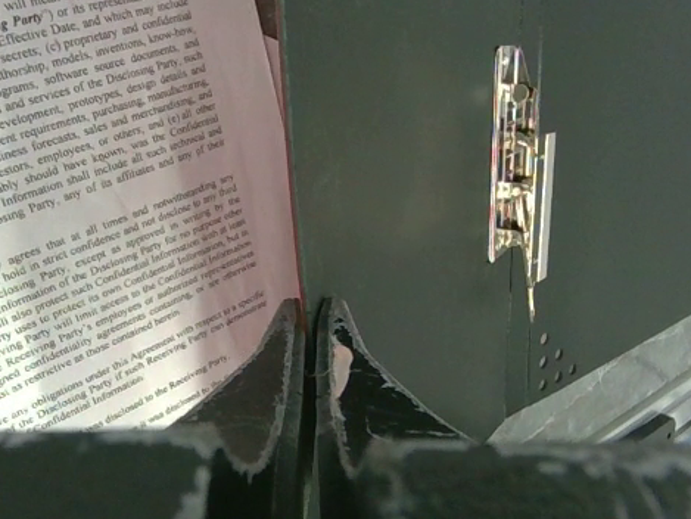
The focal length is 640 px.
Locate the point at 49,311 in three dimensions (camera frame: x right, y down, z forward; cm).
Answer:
(-9.2, 1.6, 19.4)

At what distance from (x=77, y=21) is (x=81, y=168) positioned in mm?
43

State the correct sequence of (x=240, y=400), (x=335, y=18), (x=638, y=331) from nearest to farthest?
(x=240, y=400)
(x=335, y=18)
(x=638, y=331)

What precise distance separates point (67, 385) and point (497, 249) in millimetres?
210

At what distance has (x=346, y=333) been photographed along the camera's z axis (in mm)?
118

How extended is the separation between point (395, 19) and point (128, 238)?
0.133 meters

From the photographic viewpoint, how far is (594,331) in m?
0.406

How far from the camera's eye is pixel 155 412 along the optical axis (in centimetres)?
22.4

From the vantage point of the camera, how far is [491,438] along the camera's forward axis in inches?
14.10

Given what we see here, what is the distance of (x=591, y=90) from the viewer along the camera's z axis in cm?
34.6

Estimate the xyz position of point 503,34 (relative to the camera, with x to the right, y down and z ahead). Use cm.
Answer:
(7.2, -10.3, 29.1)

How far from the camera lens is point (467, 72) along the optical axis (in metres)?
0.281

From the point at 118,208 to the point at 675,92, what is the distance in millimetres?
359

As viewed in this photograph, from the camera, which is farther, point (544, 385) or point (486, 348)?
point (544, 385)

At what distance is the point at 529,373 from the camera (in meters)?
0.368

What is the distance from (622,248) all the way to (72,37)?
34.4 centimetres

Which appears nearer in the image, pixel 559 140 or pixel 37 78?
pixel 37 78

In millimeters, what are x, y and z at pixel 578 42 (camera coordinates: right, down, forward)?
(120, -112, 329)

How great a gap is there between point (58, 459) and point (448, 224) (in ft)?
0.889

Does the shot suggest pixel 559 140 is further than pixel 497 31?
Yes

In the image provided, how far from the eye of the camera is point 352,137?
0.813 ft

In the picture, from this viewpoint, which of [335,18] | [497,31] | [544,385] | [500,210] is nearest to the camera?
[335,18]

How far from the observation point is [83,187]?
192mm
